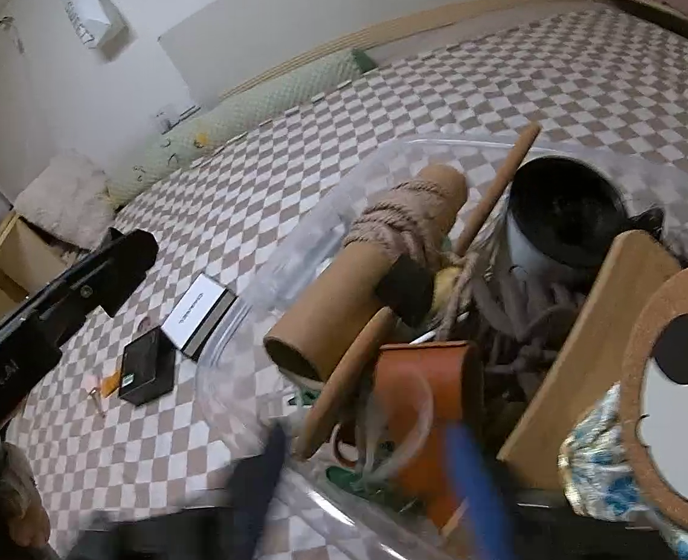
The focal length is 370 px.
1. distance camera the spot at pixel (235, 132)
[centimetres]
Its depth is about 99.9cm.
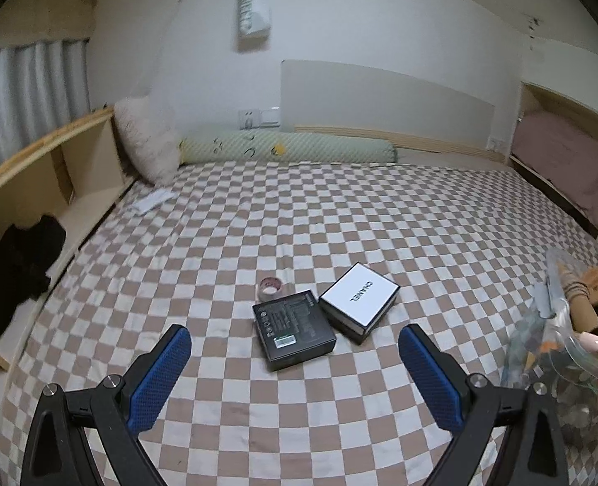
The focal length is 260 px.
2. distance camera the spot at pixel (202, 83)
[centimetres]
Its depth is about 83.8cm.
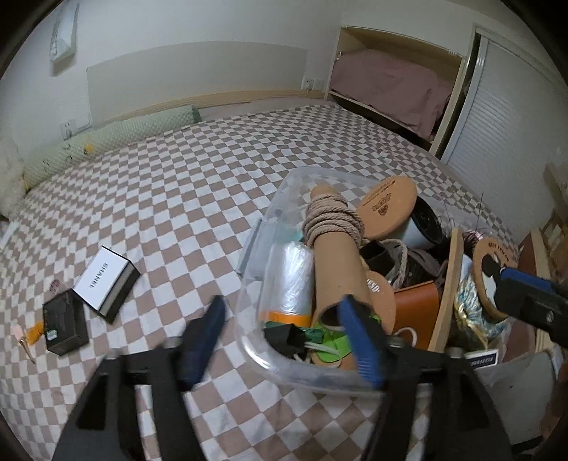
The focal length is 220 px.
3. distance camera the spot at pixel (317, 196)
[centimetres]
Its depth is about 25.2cm.
